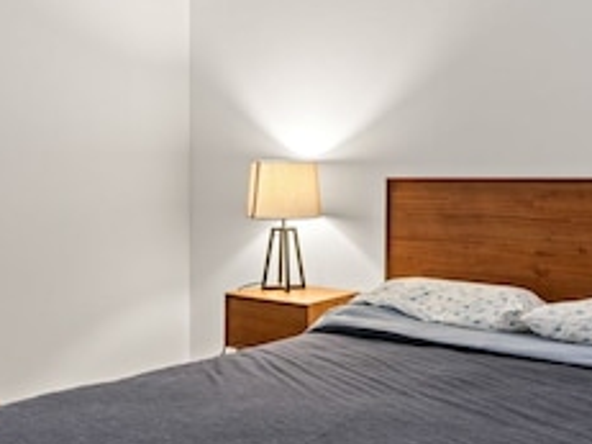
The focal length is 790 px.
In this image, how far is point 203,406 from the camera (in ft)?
5.80

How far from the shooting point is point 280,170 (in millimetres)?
3339

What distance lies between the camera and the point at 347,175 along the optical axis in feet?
11.3

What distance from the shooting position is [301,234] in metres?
3.64

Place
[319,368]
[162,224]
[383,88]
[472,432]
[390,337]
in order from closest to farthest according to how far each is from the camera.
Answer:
[472,432] → [319,368] → [390,337] → [383,88] → [162,224]

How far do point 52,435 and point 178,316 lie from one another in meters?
2.49

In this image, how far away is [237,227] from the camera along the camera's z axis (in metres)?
3.89

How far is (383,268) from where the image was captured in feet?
10.9

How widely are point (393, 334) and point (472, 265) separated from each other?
25.2 inches

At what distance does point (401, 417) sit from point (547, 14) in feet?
5.78

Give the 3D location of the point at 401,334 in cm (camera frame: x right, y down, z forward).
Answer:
(33, 35, 248)

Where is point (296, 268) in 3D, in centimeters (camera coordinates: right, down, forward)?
(0, 21, 367)

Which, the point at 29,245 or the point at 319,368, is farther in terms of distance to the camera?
the point at 29,245

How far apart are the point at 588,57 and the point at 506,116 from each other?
37cm

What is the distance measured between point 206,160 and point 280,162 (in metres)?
0.74

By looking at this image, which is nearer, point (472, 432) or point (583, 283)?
point (472, 432)

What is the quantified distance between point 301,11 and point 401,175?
3.05ft

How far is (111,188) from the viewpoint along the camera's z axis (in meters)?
3.70

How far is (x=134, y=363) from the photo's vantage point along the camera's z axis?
387 centimetres

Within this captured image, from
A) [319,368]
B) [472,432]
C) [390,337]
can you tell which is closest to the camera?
[472,432]

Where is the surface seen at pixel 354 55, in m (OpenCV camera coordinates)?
(0.26, -0.73, 3.39)

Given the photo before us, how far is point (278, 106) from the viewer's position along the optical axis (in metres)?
3.68
